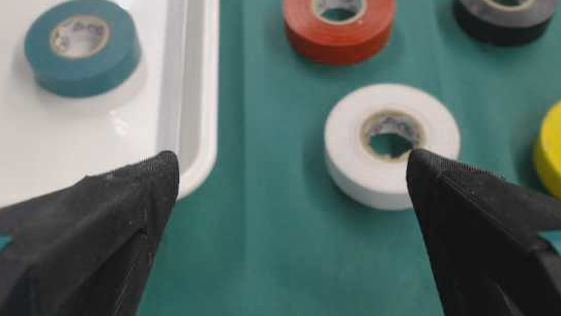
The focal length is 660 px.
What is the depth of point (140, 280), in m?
0.142
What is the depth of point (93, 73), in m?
0.401
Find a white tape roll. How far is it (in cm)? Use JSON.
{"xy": [370, 176], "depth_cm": 35.7}
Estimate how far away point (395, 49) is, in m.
0.435
